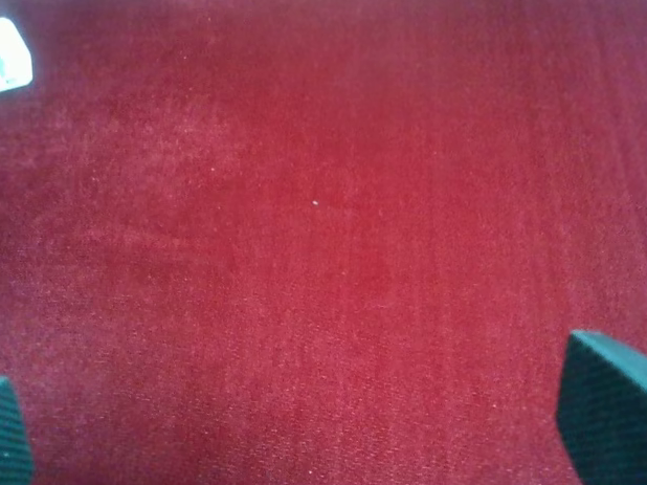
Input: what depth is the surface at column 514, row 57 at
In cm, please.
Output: approximately 51.9 centimetres
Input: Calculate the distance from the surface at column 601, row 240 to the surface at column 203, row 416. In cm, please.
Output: approximately 27.5 centimetres
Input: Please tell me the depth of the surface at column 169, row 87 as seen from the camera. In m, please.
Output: approximately 0.515 metres
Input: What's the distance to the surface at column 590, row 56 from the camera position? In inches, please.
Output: approximately 20.3 inches
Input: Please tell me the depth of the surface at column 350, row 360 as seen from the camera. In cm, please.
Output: approximately 38.1 centimetres
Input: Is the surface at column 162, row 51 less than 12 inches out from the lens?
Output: no
